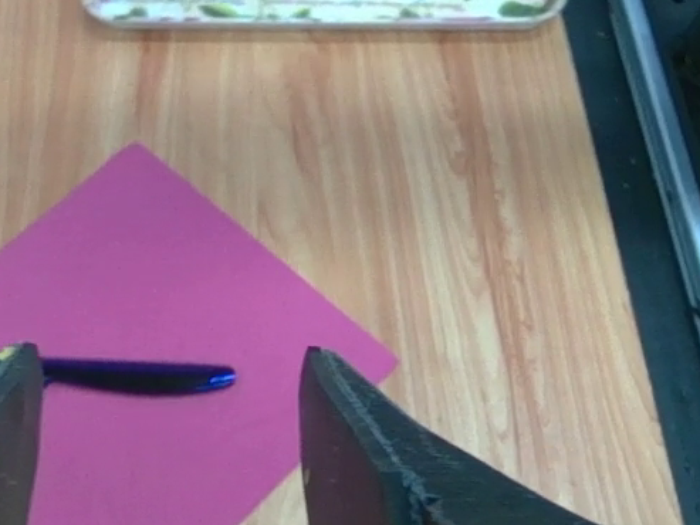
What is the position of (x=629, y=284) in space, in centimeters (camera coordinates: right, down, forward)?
(14.1, 1.1, 51.4)

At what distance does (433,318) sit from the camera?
1.614 feet

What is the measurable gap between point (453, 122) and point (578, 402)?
17.4 centimetres

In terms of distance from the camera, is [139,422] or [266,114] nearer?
[139,422]

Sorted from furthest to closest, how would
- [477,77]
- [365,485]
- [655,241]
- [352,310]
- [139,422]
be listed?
[477,77] > [655,241] > [352,310] > [139,422] > [365,485]

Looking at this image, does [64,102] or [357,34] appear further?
[357,34]

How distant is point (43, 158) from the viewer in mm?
521

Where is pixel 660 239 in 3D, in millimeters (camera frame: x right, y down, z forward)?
(161, -13, 530)

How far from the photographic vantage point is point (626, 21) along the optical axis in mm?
596

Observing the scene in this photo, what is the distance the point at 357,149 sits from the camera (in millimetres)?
539

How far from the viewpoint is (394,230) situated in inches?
20.30

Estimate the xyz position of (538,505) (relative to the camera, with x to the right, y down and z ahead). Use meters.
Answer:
(0.018, 0.024, 0.095)

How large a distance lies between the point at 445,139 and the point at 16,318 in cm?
26.1

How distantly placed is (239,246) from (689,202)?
0.241 m

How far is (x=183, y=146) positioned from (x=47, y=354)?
0.147 metres

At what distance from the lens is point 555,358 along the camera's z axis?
487 millimetres

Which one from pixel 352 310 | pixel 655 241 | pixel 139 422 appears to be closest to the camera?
pixel 139 422

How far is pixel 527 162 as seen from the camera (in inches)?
21.35

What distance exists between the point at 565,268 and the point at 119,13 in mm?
307

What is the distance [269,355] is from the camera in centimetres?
47.4

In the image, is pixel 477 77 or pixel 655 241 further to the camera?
pixel 477 77

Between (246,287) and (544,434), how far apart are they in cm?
16.4

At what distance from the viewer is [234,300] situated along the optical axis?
0.487 meters
